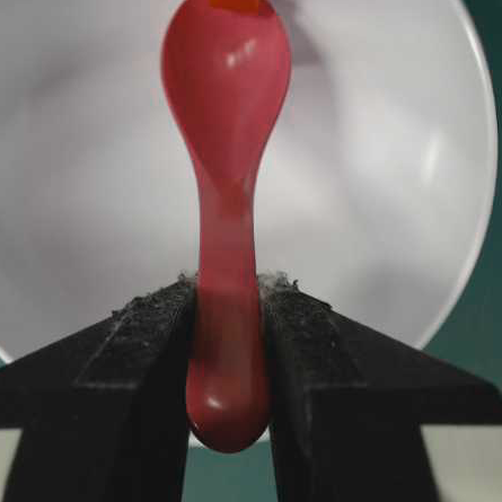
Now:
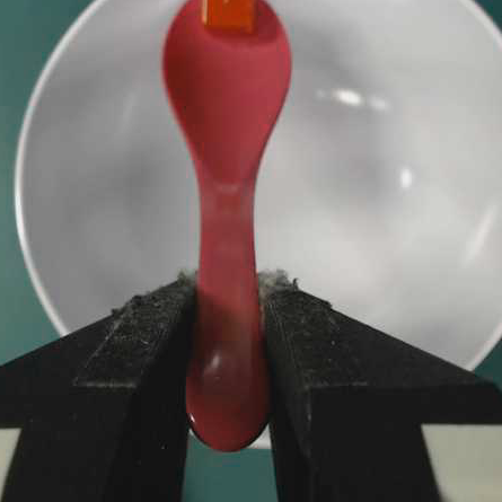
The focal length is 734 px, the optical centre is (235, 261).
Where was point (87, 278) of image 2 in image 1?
[39, 265]
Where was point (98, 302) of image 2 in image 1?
[53, 291]
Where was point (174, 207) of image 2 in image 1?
[126, 171]
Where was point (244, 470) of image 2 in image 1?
hidden
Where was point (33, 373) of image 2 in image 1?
on the gripper
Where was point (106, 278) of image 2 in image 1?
[60, 260]
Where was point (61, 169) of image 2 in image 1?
out of view
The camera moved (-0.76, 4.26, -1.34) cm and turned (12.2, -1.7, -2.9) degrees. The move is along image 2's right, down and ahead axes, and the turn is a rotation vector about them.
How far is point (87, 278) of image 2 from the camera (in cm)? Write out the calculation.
Match in image 1: (39, 265)
Lens distortion: small
Without the rotation = (39, 265) rotated by (-12.2, 1.7, 2.9) degrees = (54, 414)
Parallax in y = 414 - 278 = 136 px
Pixels from centre = 414 - 261 = 153 px
Depth = (focal length * move down - pixels from centre * move ahead) / parallax = (734 * 4.26 - 153 * (-1.34)) / 136 = (3126.84 - (-205.02)) / 136 = 3331.86 / 136 = 24.5 cm
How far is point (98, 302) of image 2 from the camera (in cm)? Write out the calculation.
Match in image 1: (53, 291)
Lens distortion: small
Without the rotation = (53, 291) rotated by (-12.2, 1.7, 2.9) degrees = (65, 441)
Parallax in y = 441 - 302 = 139 px
Pixels from centre = 441 - 261 = 180 px
Depth = (focal length * move down - pixels from centre * move ahead) / parallax = (734 * 4.26 - 180 * (-1.34)) / 139 = (3126.84 - (-241.2)) / 139 = 3368.04 / 139 = 24.2 cm
